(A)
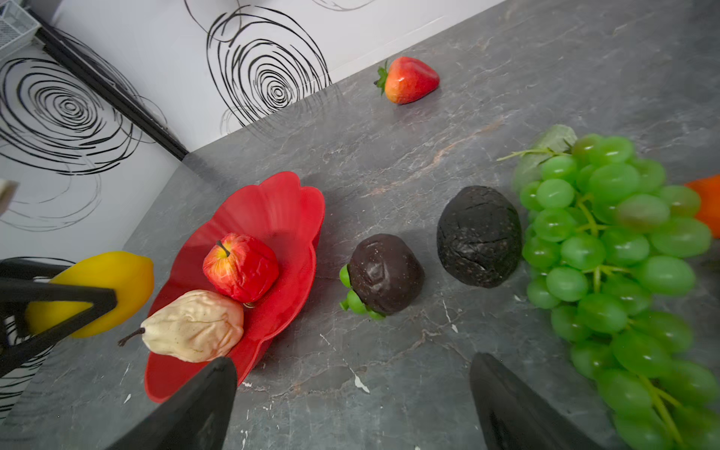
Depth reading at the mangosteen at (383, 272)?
0.182m.
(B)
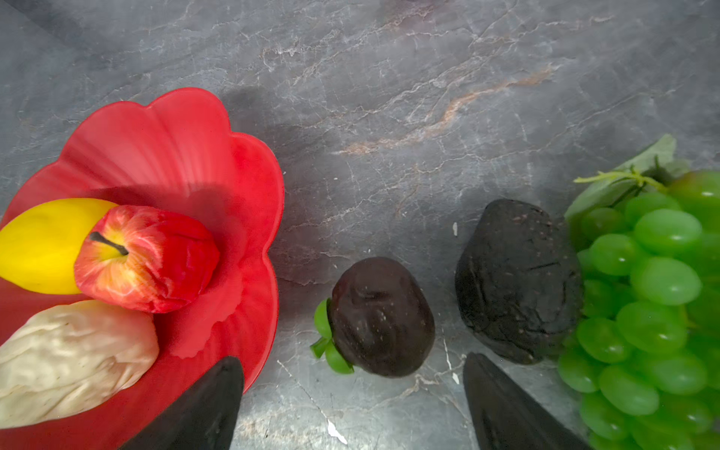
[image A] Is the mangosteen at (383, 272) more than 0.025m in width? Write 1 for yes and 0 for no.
1
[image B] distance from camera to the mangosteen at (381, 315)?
0.120m.
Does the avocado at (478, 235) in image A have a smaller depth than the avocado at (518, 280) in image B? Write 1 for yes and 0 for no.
0
